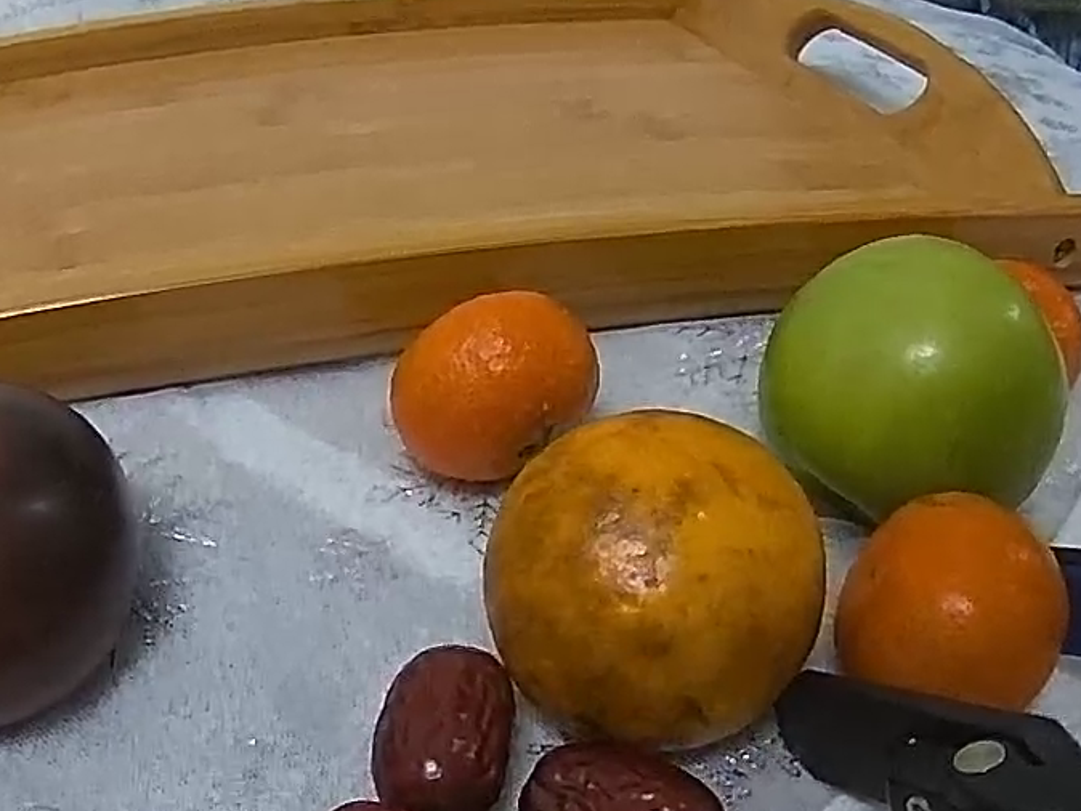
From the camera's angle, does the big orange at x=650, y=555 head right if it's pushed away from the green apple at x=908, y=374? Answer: No
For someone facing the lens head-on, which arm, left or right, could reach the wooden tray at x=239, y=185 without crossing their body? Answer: Right
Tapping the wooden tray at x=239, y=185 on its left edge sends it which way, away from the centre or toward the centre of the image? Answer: Toward the centre
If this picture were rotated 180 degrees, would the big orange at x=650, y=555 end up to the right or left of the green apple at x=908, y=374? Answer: Right
